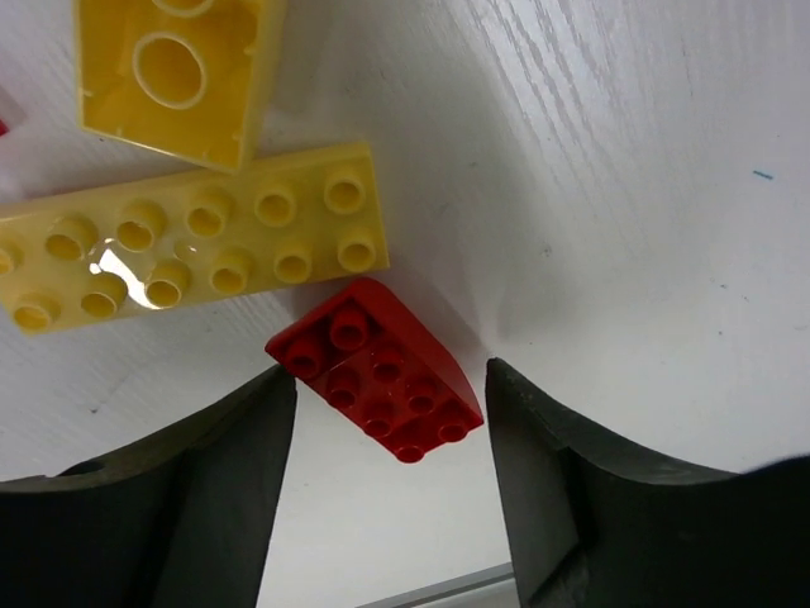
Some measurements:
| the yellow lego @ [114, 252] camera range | 11.8 centimetres |
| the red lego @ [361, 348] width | 3.4 centimetres |
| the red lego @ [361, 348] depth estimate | 13.5 centimetres |
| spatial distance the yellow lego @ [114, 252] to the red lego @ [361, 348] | 6.5 centimetres |
